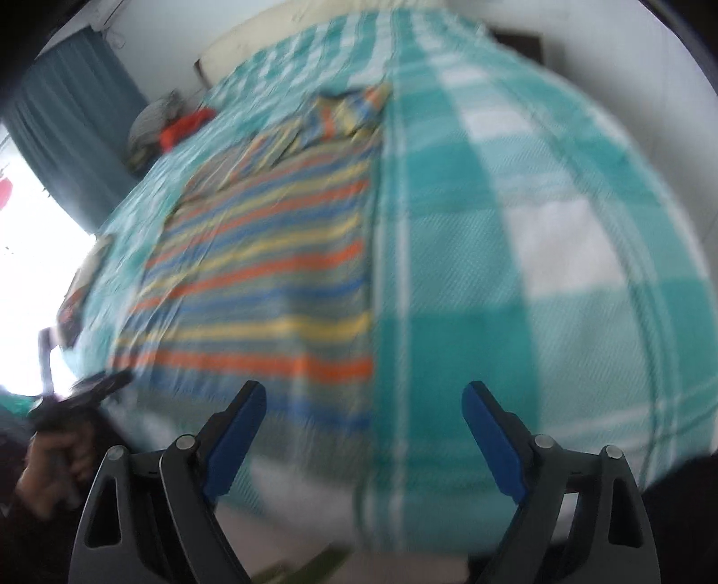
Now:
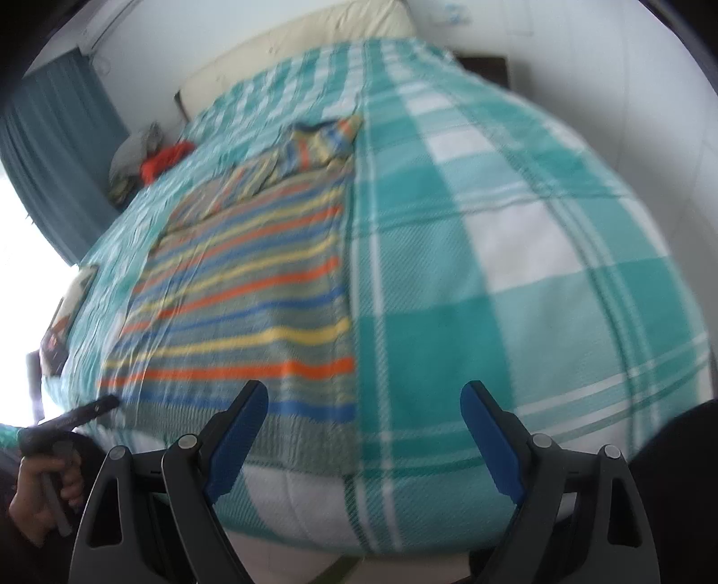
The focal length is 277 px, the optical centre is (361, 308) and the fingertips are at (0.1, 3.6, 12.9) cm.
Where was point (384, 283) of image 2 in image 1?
[411, 277]
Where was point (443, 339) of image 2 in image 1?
[471, 348]
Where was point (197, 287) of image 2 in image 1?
[210, 265]
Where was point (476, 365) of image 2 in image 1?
[504, 382]
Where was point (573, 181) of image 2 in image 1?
[619, 177]
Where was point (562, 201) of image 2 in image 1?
[608, 199]
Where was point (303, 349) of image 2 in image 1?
[318, 345]
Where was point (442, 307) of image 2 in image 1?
[473, 312]
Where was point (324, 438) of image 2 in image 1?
[335, 443]
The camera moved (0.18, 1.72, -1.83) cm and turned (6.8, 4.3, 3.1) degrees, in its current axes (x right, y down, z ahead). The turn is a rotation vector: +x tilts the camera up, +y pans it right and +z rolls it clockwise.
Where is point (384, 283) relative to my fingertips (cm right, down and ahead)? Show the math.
Same point in image 1: (411, 277)
Lens distortion: small
Without the rotation = (411, 277) rotated by (-6.8, -4.3, -3.1) degrees = (389, 308)
Parallax in y = 308 - 283 = 25 px
Pixels from centre = 308 - 308 = 0 px
Depth = (focal length * move down - pixels from centre * move ahead) / parallax = (277 * 1.72 - 0 * (-1.83)) / 25 = (476.44 - 0) / 25 = 476.44 / 25 = 19.1 cm
Right of the camera = (x - centre x) * depth / focal length = (384 - 361) * 19.1 / 277 = 1.6 cm
Down from the camera = (y - centre y) * depth / focal length = (283 - 308) * 19.1 / 277 = -1.7 cm
Offset = (right, down, depth) - fingertips = (1.6, -1.7, 19.1) - (0.1, 3.6, 12.9) = (1.5, -5.3, 6.2) cm
Would the fingertips close on that exact spot? no
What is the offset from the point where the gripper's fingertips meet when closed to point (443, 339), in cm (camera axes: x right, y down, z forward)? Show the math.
Same point in image 1: (471, 348)
Lens distortion: small
Without the rotation = (471, 348) rotated by (-6.8, -4.3, -3.1) degrees = (453, 375)
Parallax in y = 375 - 339 = 36 px
Pixels from centre = 375 - 308 = 67 px
Depth = (focal length * move down - pixels from centre * move ahead) / parallax = (277 * 1.72 - 67 * (-1.83)) / 36 = (476.44 - (-122.61)) / 36 = 599.05 / 36 = 16.6 cm
Right of the camera ~ 5.1 cm
Down from the camera ~ 1.9 cm
Offset = (right, down, depth) - fingertips = (5.1, 1.9, 16.6) - (0.1, 3.6, 12.9) = (5.0, -1.7, 3.7) cm
Would the fingertips close on that exact spot? no
